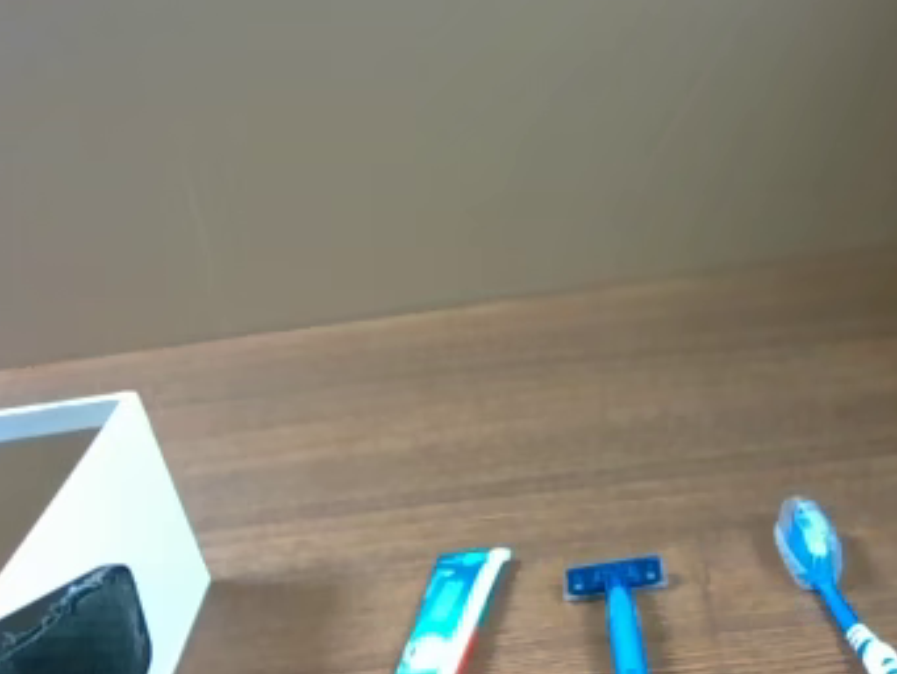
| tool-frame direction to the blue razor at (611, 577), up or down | down |
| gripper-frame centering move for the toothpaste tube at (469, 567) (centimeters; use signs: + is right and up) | -4.6, -18.3 |
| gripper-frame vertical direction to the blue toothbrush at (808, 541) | down |
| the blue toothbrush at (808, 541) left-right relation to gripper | right |
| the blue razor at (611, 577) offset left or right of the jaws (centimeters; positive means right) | 1.3 |
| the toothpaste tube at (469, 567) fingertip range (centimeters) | 28.2 |
